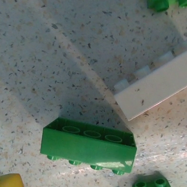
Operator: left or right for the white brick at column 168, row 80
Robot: Right.
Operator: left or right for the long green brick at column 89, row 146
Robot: Left.
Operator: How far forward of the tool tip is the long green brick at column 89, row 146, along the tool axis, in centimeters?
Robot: 3.2cm.
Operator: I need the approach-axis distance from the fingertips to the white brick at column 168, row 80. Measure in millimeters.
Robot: 40mm.
